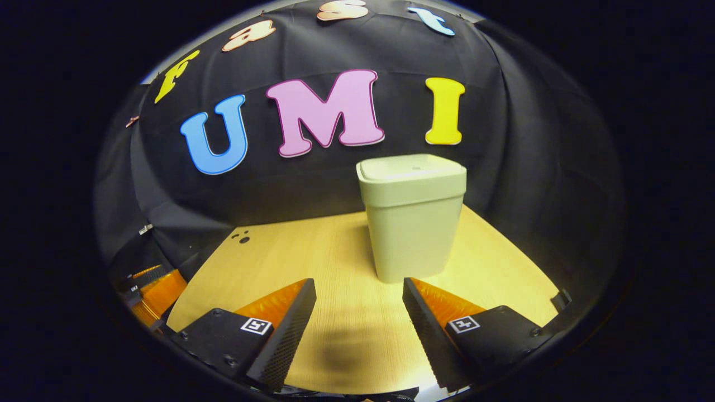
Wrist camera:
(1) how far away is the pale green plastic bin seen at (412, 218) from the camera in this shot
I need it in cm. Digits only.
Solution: 28.5
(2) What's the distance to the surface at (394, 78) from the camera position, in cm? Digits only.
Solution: 42.0
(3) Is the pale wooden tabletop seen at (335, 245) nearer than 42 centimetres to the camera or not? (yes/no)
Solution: No
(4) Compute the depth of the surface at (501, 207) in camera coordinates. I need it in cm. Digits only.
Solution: 65.5
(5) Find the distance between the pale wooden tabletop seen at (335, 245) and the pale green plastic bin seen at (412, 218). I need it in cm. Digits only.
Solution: 35.2
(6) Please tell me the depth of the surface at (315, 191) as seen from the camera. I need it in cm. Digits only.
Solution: 66.5
